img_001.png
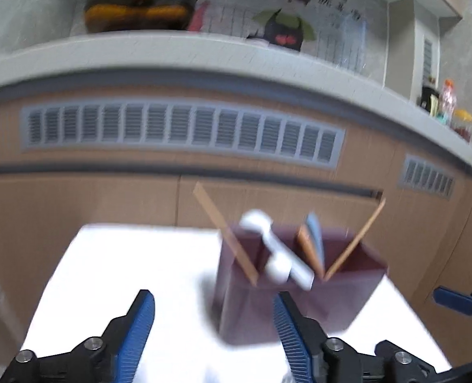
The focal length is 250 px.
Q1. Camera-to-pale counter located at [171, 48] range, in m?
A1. About 0.316 m

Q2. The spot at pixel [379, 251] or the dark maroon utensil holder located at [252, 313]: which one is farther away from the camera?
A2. The spot at pixel [379, 251]

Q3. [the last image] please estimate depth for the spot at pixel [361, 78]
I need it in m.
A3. About 0.378 m

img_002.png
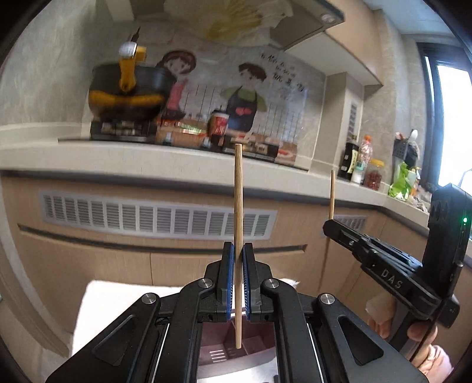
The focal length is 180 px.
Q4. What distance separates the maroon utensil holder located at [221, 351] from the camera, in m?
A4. About 0.262 m

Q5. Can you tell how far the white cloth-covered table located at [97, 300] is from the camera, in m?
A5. About 0.271 m

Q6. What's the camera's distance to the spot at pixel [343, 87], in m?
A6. About 0.814 m

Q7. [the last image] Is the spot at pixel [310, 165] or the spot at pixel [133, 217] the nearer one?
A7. The spot at pixel [133, 217]

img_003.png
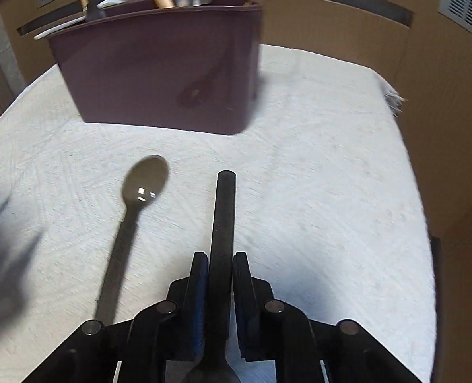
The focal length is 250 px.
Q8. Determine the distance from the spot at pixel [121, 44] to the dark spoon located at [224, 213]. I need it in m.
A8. About 0.142 m

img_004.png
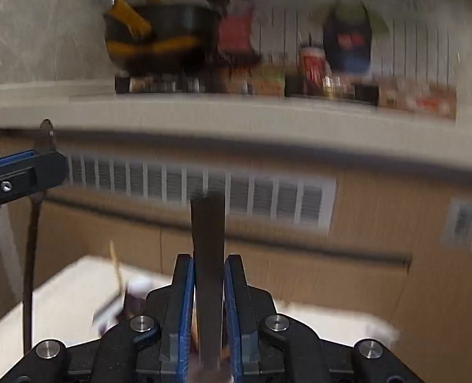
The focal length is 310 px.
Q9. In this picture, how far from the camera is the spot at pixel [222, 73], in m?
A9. About 0.996 m

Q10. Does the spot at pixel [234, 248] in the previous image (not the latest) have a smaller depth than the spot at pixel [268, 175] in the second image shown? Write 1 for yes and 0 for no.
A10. 1

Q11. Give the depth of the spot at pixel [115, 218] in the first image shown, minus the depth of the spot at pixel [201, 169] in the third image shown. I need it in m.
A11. 0.243 m

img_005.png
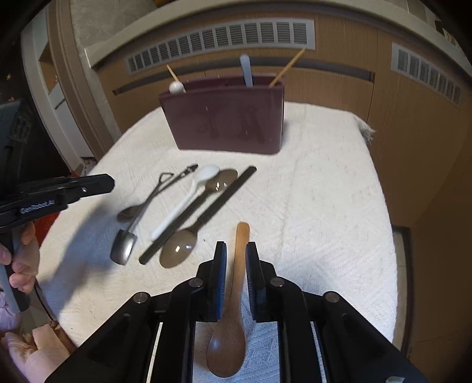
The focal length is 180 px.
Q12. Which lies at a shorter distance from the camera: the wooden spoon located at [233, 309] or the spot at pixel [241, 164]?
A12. The wooden spoon located at [233, 309]

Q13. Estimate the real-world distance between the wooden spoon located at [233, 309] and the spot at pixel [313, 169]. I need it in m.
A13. About 0.197 m

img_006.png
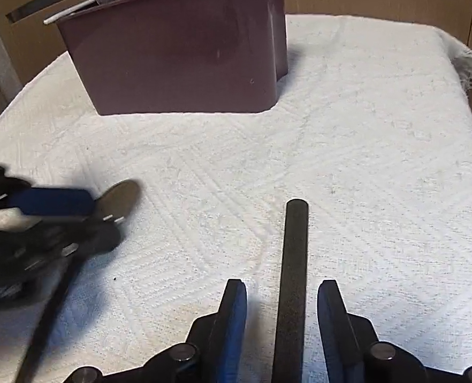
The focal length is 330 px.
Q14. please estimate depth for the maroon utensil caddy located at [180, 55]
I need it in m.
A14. About 0.222 m

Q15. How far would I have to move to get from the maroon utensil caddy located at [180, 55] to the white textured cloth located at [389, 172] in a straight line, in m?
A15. About 0.163 m

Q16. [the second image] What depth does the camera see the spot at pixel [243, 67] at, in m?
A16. About 0.779 m

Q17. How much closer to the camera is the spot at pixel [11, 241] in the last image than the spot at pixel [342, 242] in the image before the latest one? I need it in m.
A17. 0.038 m

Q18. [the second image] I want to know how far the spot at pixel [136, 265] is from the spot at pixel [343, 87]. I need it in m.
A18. About 1.309 m

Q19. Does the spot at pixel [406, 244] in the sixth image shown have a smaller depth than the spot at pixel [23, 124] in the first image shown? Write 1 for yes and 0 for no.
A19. 1

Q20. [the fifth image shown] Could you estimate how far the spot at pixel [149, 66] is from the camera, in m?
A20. About 0.417 m

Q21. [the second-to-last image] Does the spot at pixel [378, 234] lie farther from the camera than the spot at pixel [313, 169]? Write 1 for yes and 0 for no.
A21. 0

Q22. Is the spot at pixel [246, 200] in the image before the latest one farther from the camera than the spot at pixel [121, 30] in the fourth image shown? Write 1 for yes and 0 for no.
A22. 0

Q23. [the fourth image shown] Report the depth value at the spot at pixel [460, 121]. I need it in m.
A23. About 0.812 m

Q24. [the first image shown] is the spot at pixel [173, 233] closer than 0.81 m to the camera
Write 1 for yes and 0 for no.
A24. 1

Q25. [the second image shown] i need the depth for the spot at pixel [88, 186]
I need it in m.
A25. About 0.272 m

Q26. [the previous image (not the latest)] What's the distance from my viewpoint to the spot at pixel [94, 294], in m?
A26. About 0.144 m

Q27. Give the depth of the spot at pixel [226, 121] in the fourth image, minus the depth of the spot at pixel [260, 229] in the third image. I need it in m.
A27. 0.287 m

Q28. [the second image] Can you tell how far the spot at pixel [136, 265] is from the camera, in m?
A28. About 0.363 m

